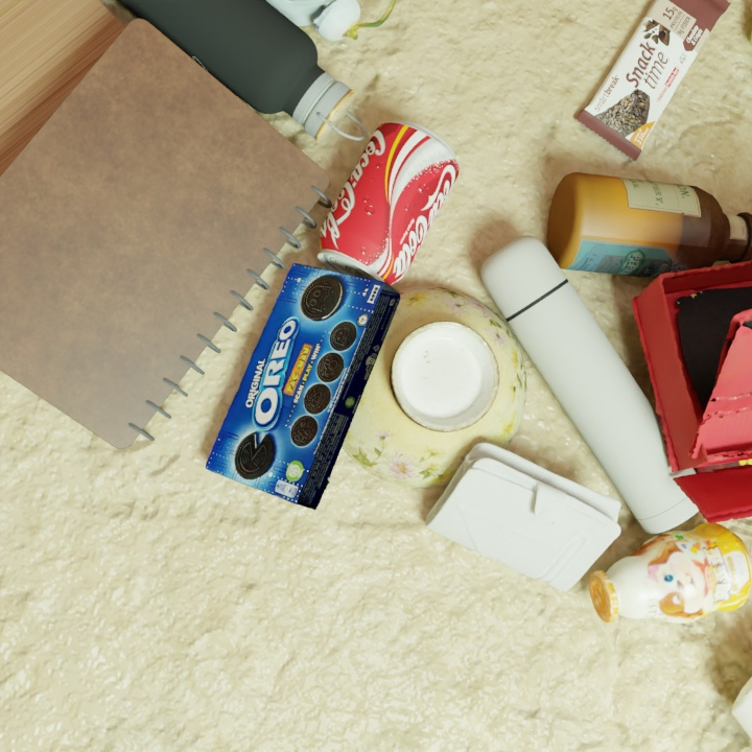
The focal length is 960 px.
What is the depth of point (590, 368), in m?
0.64
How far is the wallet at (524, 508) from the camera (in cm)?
64.1
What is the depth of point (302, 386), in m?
0.60
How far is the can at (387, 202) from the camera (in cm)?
64.5
